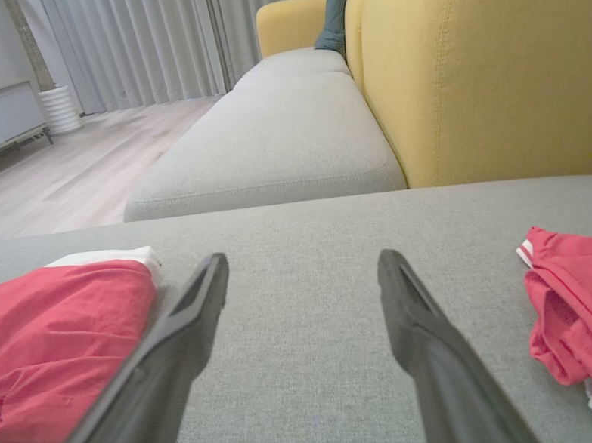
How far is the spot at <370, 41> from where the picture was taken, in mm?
1192 millimetres
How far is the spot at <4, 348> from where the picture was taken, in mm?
268 millimetres
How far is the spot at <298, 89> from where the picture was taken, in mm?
1275 millimetres
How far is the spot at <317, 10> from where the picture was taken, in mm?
2550 millimetres
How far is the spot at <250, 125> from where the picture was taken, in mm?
926 millimetres
